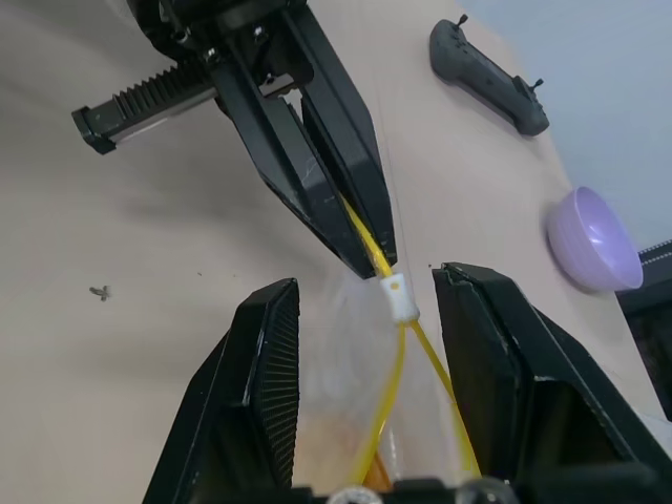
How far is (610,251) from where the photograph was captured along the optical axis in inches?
18.37

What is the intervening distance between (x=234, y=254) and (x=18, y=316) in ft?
0.337

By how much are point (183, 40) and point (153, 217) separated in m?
0.115

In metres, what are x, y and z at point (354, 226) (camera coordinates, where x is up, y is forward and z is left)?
(0.007, 0.111, -0.006)

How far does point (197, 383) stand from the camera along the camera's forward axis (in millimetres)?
67

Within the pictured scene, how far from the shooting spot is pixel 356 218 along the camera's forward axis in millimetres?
112

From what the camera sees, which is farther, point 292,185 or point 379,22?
point 379,22

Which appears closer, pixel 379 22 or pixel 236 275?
pixel 236 275

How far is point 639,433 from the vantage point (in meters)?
0.057

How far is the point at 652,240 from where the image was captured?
0.635 metres

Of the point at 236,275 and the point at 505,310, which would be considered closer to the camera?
the point at 505,310

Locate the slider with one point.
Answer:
(398, 299)

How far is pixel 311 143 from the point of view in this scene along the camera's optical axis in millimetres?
112

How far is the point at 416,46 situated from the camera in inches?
20.72

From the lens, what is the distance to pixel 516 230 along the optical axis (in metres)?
0.475

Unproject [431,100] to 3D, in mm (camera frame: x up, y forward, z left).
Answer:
(179, 490, -119)

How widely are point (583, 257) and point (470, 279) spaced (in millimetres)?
417
